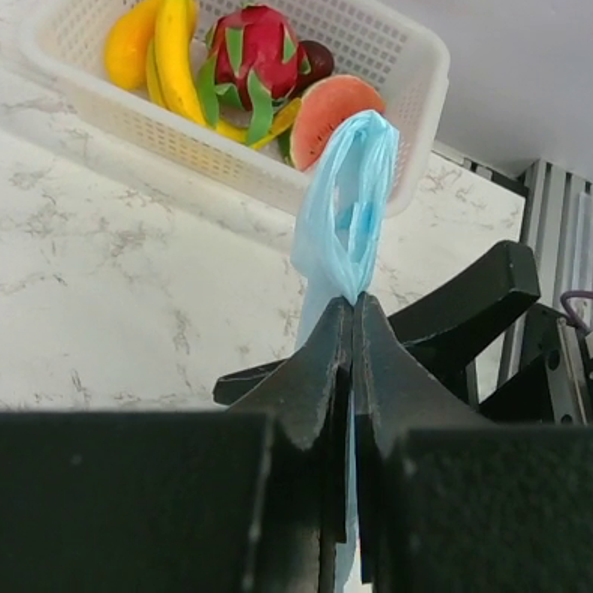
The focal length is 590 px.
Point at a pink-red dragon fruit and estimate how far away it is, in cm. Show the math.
Position in the image: (254, 63)
Endpoints: (207, 44), (287, 96)
Size in pixels = sqrt((287 - 207)^2 + (96 - 44)^2) = 95 px
Physical size ≈ 8.9 cm
Distance from the camera = focal length * physical size / size in pixels = 590 * 8.9 / 95 = 55.3 cm
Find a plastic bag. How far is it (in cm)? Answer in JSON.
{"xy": [344, 203], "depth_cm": 15.5}
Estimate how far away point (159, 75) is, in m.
0.517
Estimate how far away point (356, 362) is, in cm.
10.2
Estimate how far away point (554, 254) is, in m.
0.686
